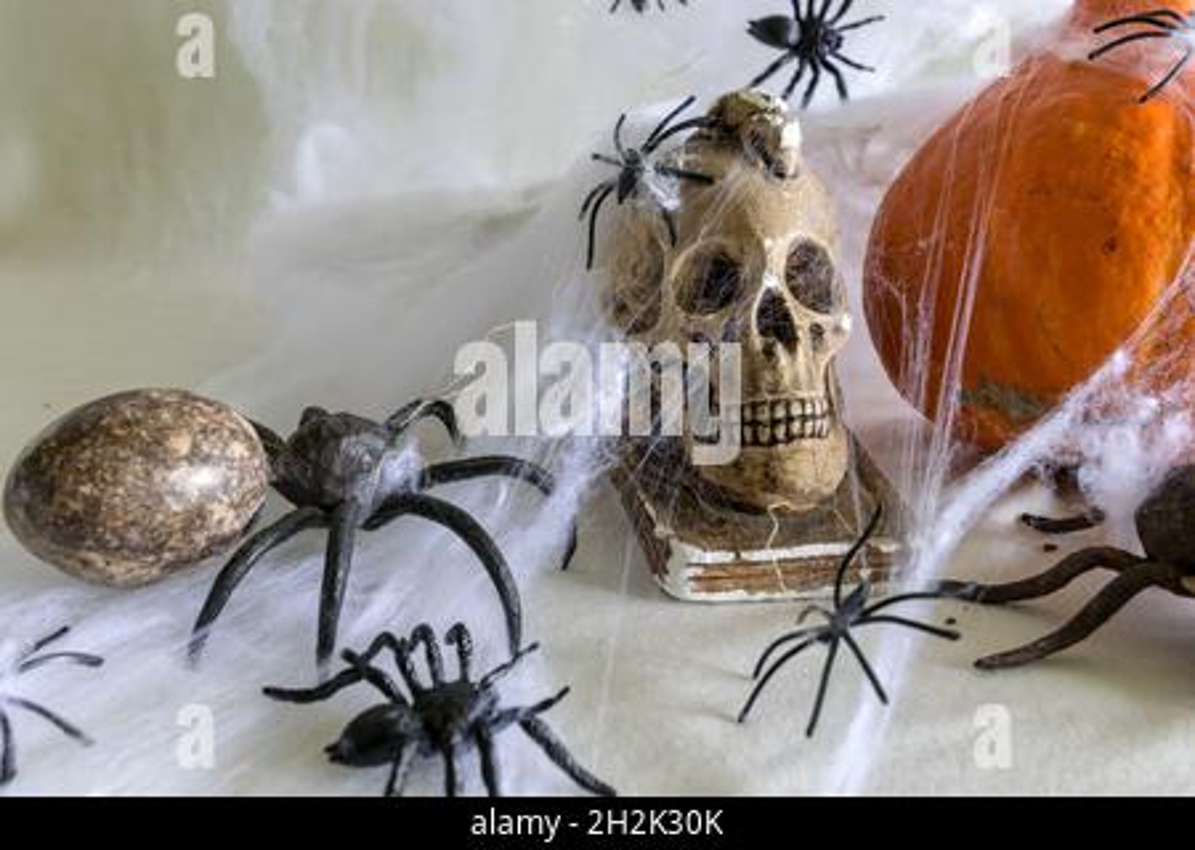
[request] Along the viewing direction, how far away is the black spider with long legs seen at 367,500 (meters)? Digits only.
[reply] 0.525
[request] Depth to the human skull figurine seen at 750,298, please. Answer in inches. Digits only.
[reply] 20.5
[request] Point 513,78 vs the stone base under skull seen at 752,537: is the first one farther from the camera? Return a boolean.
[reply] True
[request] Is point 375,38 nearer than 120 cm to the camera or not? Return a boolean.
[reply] True
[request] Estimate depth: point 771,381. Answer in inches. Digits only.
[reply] 20.5
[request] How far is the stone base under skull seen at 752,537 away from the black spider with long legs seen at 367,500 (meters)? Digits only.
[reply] 0.088
